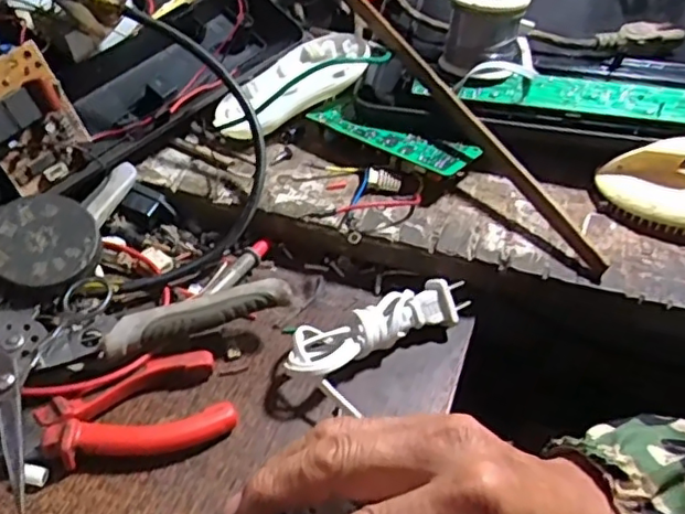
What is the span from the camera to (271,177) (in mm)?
440

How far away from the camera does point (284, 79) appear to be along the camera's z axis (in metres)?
0.497

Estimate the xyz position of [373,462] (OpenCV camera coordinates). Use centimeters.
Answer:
(1.1, 7.9, 25.8)

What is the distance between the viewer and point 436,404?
1.157 feet

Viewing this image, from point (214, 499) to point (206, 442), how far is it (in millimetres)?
27

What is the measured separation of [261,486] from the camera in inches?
10.42

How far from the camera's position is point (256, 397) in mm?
346

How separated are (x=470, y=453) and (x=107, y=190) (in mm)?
262

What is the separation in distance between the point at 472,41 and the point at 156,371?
30.6 centimetres

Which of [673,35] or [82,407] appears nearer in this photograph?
[82,407]

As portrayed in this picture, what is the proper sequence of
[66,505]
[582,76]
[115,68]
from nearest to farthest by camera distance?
1. [66,505]
2. [115,68]
3. [582,76]

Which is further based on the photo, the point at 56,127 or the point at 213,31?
the point at 213,31

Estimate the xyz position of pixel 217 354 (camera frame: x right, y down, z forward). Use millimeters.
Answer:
(-68, 53, 360)

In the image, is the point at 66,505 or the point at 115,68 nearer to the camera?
the point at 66,505

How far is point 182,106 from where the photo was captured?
0.460 meters

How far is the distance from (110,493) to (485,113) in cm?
32.8

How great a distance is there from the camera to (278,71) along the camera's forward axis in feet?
1.633

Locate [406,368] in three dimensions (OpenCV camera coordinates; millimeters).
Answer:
(34, 61, 369)

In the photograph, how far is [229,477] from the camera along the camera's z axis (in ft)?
1.016

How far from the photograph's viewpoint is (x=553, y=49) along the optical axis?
1.716ft

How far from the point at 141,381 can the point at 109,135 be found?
0.186m

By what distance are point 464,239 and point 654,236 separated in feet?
0.377

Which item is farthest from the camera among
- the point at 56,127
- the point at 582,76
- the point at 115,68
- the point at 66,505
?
the point at 582,76
